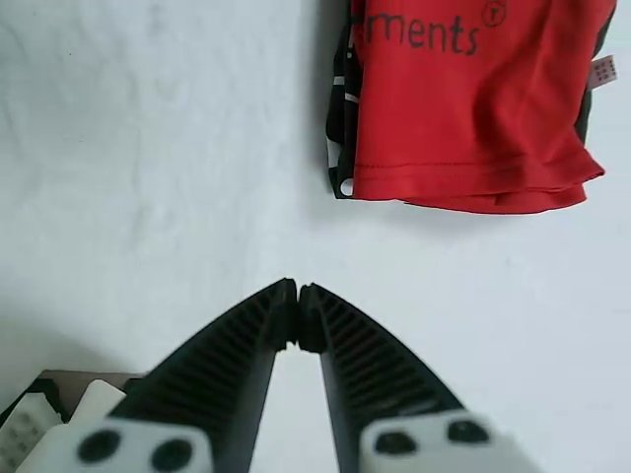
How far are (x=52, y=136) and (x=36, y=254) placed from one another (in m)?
0.063

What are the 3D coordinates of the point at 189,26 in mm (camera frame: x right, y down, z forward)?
(-69, -110, 234)

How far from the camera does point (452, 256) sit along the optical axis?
0.289 metres

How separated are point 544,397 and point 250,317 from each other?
292 mm

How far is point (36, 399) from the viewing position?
243mm

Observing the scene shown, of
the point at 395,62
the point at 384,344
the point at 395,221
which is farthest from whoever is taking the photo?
the point at 395,221

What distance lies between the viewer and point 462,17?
8.82 inches

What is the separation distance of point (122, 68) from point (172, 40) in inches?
1.14

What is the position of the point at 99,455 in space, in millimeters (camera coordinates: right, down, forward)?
(-35, 35, 70)

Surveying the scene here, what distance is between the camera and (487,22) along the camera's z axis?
228 millimetres

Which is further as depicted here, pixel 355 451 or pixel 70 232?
pixel 70 232

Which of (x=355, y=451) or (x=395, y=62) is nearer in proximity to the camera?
(x=355, y=451)

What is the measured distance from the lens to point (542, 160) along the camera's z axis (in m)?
0.238

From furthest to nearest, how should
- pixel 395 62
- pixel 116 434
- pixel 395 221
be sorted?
pixel 395 221 > pixel 395 62 > pixel 116 434

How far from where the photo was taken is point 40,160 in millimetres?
229

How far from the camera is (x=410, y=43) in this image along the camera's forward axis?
0.716ft

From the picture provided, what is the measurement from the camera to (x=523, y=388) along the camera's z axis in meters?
0.319

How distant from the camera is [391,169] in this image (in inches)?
8.90

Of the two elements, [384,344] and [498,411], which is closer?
[384,344]

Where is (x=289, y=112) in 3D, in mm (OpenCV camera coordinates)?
(-19, -70, 252)

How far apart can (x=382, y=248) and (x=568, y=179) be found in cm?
10.9

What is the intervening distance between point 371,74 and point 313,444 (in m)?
0.229

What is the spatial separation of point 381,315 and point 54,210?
0.644ft
